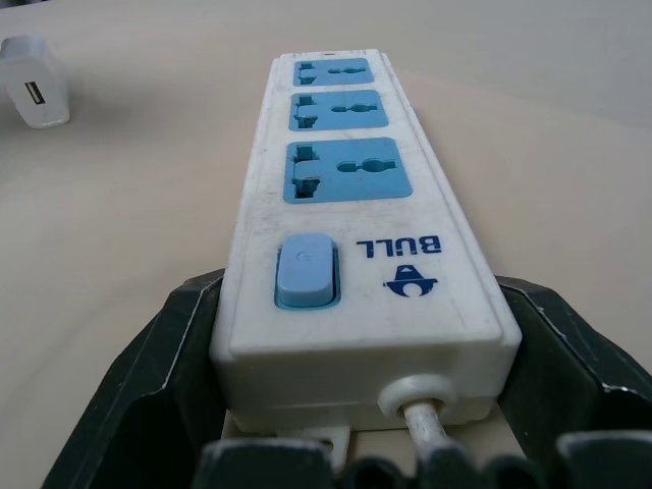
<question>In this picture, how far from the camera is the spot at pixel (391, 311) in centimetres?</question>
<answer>7.2</answer>
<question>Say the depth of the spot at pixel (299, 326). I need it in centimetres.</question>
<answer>7.0</answer>
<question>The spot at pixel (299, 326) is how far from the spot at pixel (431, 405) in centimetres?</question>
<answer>2.9</answer>
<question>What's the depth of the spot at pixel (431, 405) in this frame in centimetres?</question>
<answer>7.4</answer>
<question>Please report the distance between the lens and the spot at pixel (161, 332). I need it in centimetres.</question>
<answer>6.7</answer>
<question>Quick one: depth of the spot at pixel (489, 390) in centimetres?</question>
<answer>7.5</answer>
